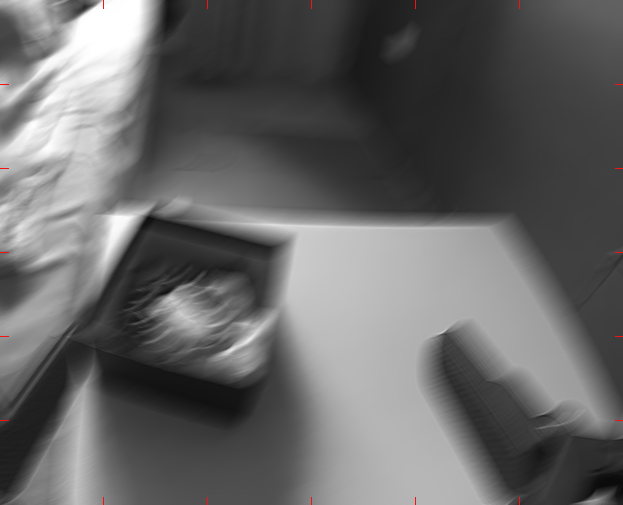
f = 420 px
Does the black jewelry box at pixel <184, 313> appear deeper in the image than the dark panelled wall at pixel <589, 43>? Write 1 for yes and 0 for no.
0

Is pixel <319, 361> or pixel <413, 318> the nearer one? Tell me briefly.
It looks like pixel <319, 361> is nearer.

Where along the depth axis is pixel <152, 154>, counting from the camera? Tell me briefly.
I'd say 1121 mm.

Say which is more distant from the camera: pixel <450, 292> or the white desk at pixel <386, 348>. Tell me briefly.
Pixel <450, 292>.

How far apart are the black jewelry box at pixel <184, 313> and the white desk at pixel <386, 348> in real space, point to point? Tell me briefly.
About 156 mm.

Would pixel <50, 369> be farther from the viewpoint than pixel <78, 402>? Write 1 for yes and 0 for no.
0

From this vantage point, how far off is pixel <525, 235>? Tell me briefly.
I'd say 824 mm.

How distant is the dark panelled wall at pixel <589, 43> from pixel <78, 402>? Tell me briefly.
approx 920 mm

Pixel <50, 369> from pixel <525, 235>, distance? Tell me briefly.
About 912 mm apart.

